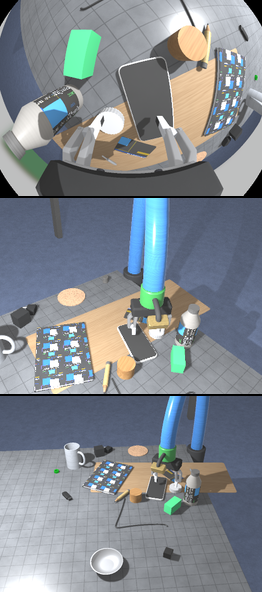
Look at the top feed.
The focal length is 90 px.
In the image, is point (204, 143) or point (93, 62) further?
point (204, 143)

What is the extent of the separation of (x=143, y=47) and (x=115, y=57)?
1.74 inches

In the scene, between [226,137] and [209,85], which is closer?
[209,85]

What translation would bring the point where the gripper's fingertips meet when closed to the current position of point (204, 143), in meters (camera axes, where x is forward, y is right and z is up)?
(0.065, 0.223, -0.109)

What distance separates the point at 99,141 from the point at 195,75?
0.778 feet

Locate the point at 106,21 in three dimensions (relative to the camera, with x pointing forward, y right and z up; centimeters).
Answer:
(10.5, -3.8, 11.9)

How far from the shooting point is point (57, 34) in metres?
0.108

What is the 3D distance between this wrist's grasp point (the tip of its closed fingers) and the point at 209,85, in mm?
162

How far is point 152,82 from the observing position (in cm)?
13.0

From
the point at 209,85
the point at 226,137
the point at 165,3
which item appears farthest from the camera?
the point at 226,137

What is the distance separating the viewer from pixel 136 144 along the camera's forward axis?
0.609 feet

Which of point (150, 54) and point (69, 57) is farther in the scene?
point (150, 54)

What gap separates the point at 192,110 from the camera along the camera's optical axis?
154mm

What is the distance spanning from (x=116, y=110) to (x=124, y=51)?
0.095 metres

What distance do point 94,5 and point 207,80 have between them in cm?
24.5

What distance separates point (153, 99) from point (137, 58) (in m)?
0.065

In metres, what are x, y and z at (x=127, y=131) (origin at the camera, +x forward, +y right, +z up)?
(0.173, -0.007, -0.064)

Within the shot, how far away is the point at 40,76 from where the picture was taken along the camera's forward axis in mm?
137

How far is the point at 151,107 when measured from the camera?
145 millimetres

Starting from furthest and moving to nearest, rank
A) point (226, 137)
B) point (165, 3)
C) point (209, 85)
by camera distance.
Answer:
point (226, 137)
point (209, 85)
point (165, 3)

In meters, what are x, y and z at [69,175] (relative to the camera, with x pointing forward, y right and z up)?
(0.029, -0.032, -0.041)

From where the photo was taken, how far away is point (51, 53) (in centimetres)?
12.1

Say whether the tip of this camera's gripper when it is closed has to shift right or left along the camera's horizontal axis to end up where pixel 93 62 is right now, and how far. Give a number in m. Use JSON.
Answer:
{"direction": "left", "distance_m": 0.054}

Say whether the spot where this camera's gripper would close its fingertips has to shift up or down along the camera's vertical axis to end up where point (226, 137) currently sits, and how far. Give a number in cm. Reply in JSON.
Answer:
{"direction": "down", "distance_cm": 11.3}

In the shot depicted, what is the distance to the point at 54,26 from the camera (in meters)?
0.100

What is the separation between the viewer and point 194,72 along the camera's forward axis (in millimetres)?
128

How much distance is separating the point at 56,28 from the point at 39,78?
0.119 meters
